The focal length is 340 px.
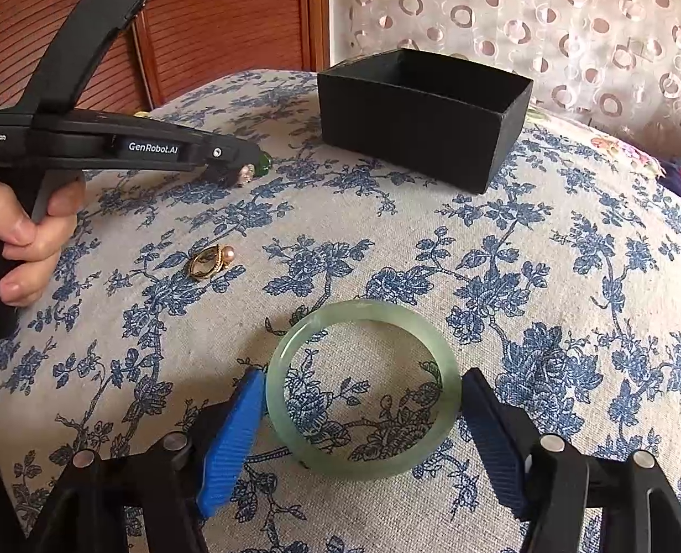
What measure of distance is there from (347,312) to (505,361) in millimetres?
69

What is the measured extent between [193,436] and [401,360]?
8.3cm

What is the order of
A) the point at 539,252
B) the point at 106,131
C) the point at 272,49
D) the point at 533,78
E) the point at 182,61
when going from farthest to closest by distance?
the point at 533,78 > the point at 272,49 > the point at 182,61 > the point at 539,252 > the point at 106,131

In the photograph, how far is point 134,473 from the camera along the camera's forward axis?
0.063 m

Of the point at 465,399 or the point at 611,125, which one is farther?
the point at 611,125

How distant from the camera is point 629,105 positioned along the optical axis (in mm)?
1200

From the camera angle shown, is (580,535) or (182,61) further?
(182,61)

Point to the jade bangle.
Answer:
(363, 389)

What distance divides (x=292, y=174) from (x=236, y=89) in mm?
252

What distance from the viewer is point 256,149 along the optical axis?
207mm

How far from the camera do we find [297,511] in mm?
93

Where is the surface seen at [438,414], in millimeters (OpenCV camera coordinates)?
(33, 48, 107)

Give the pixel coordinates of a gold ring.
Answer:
(211, 263)

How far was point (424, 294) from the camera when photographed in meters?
0.149

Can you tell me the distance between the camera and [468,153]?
0.181 metres

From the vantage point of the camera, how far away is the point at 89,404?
0.117 metres

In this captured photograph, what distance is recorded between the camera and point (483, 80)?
241mm

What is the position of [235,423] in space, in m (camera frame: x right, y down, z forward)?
(-0.030, 0.041, 0.086)

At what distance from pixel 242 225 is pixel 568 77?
2.068 metres
